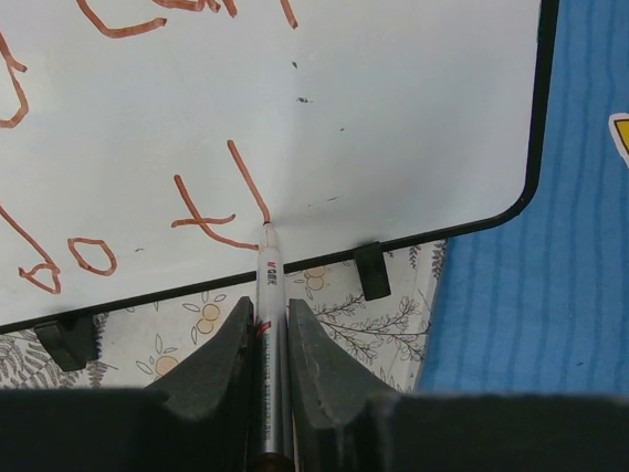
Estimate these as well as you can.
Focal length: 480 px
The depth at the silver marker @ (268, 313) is 13.7 centimetres.
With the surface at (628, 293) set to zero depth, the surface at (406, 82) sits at -5.1 centimetres.
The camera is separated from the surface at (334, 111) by 18.2 centimetres.
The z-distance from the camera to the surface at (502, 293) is 23.1 centimetres.
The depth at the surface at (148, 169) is 19.0 centimetres.
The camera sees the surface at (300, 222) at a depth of 20.9 centimetres.
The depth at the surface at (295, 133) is 18.6 centimetres.
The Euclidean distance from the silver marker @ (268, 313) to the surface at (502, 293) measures 13.8 centimetres.
